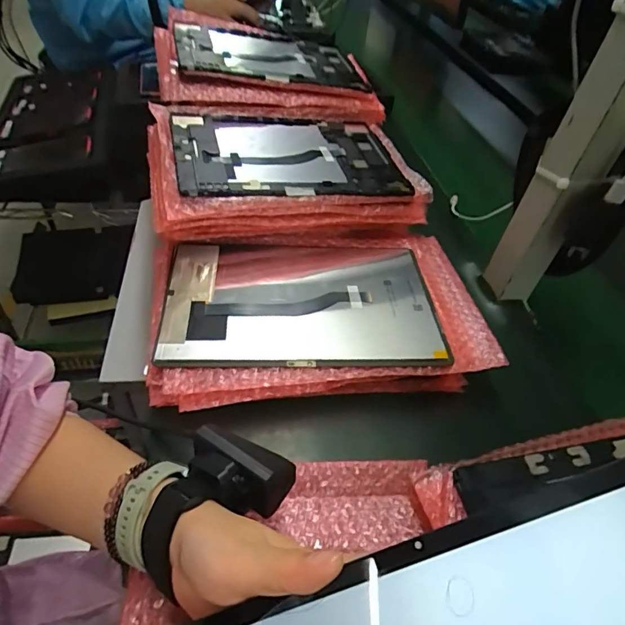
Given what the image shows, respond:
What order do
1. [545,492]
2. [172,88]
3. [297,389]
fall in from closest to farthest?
[545,492] → [297,389] → [172,88]

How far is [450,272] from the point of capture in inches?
18.59

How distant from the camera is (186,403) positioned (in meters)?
0.352

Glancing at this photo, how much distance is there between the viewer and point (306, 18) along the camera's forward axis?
1.099m

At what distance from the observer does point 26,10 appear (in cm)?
111.5

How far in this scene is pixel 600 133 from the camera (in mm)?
361

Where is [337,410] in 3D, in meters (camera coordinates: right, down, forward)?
(0.022, 0.086, 0.396)

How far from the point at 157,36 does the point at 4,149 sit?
375 millimetres

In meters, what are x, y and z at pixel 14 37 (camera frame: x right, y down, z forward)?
(-0.763, -0.705, 1.152)

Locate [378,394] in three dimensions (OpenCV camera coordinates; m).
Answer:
(0.058, 0.073, 0.398)

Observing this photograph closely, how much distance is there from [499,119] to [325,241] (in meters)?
0.670

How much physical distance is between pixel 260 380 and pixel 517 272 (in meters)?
0.287

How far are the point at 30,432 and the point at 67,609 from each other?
0.725 ft

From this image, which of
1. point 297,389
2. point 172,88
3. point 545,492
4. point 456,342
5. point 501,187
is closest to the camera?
point 545,492

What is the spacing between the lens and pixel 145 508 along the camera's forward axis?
26.6cm

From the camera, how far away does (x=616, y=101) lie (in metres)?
0.348

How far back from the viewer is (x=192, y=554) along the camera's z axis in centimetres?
22.1

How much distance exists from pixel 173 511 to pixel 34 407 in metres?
0.125

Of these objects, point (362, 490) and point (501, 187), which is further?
point (501, 187)

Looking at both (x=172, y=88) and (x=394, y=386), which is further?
(x=172, y=88)

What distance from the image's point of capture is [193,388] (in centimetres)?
34.9

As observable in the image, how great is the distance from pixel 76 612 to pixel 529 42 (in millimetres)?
1585

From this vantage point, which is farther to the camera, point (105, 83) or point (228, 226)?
point (105, 83)
